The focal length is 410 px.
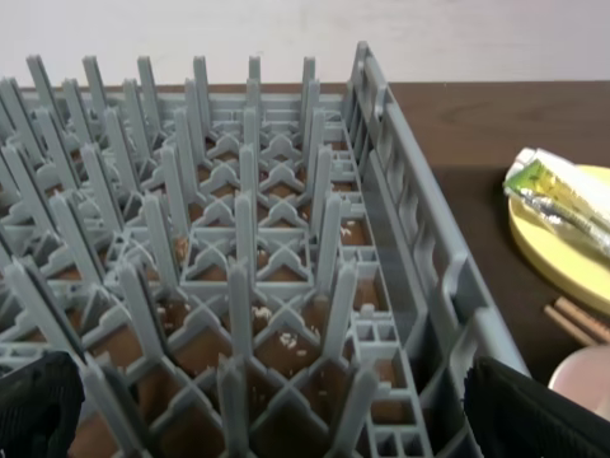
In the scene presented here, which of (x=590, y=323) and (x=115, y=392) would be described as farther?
(x=590, y=323)

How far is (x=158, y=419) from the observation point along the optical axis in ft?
0.70

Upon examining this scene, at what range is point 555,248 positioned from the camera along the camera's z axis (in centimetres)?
33.6

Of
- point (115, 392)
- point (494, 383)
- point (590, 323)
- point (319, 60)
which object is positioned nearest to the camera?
point (494, 383)

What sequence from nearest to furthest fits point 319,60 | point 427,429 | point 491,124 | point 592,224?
point 427,429 < point 592,224 < point 491,124 < point 319,60

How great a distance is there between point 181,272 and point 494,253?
246 millimetres

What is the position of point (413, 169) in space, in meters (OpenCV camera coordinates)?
(0.066, -0.036, 0.258)

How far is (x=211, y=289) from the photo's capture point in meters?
0.28

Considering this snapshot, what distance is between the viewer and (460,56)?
22.91 inches

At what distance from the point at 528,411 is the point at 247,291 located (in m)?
0.14

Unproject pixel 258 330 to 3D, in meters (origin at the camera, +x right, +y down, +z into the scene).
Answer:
(-0.032, 0.068, 0.277)

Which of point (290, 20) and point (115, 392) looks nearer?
point (115, 392)

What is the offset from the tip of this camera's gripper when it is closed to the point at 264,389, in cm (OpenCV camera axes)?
(-1.6, 6.3, 15.2)

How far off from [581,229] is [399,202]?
164mm

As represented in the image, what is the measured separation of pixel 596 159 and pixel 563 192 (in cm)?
16.1

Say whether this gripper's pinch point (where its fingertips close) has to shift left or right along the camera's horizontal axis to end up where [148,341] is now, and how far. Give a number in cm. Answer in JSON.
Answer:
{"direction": "left", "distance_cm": 8.1}

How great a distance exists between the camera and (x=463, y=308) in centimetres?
20.4

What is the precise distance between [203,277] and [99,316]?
75 mm

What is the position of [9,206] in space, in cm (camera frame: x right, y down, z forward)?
(-26.3, -2.0, 34.4)

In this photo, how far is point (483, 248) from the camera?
346 millimetres

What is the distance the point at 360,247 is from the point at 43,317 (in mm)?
213

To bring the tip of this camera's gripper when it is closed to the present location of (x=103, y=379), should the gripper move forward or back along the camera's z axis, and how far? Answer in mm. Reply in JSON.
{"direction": "forward", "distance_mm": 58}

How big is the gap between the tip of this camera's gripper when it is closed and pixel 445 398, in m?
0.15

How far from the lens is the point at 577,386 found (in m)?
0.21

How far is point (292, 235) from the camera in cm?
32.7

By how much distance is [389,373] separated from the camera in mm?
259
